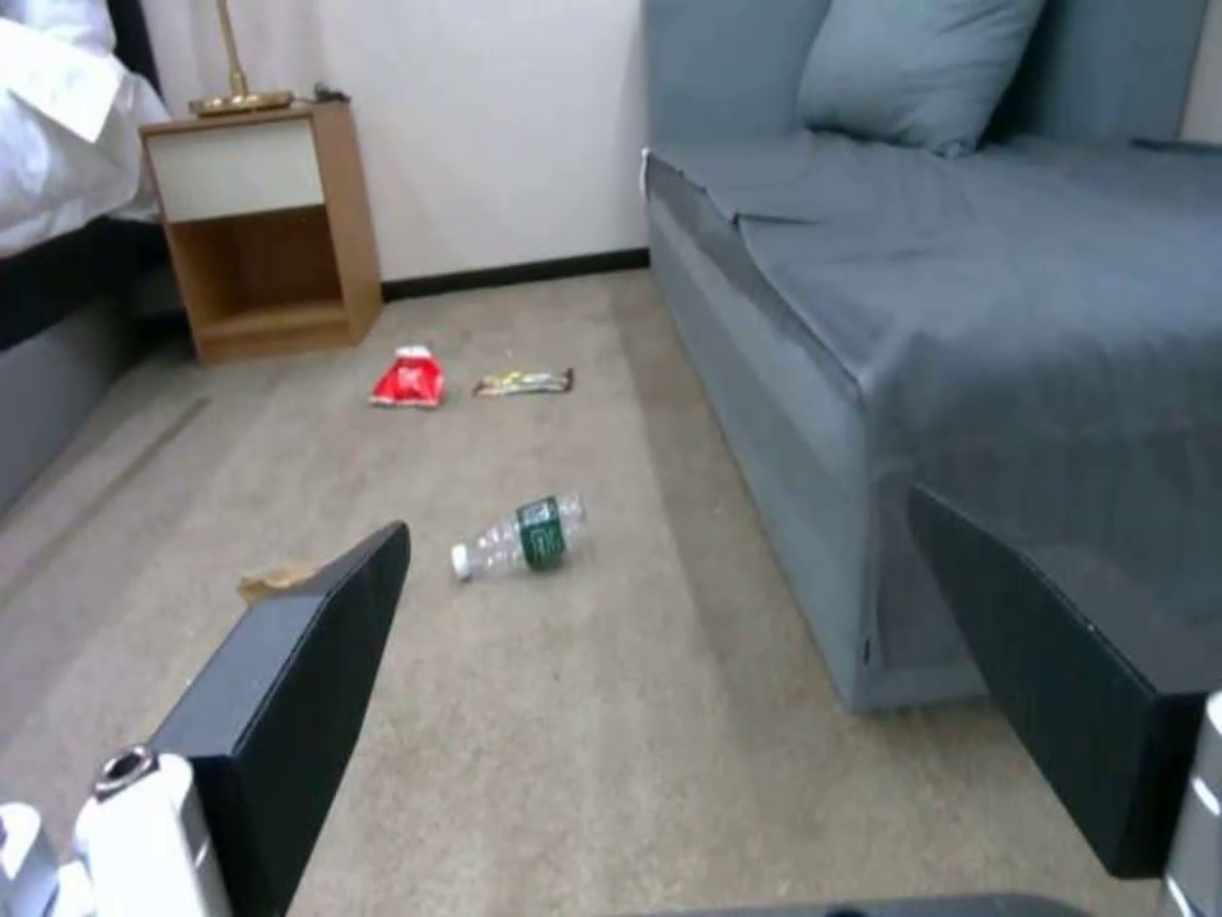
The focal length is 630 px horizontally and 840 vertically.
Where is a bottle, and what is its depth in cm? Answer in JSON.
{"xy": [545, 530], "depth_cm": 80.7}
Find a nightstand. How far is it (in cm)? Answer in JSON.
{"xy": [261, 192], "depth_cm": 147.3}
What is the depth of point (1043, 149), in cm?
101.3
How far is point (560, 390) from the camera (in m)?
1.288
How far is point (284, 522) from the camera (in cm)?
98.3
